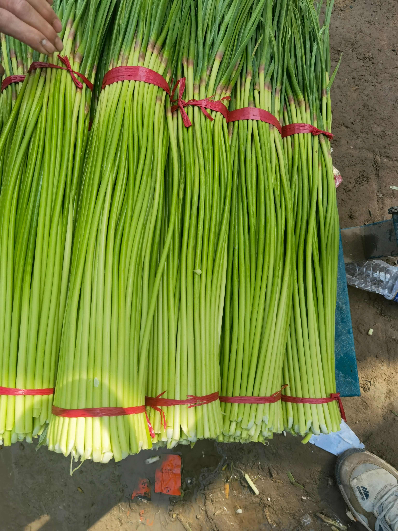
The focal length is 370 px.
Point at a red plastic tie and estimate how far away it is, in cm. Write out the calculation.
Location: (97, 412)
Edge pixels: (52, 412), (144, 410)
Apparent span = sqrt((144 - 52)^2 + (412 - 410)^2) = 92 px
Real span ≈ 10.0 cm
Depth = focal length * real span / apparent span = 370 * 10.0 / 92 = 40.2 cm
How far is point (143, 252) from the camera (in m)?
0.449
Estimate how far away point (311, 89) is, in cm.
59.1
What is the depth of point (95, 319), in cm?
41.9
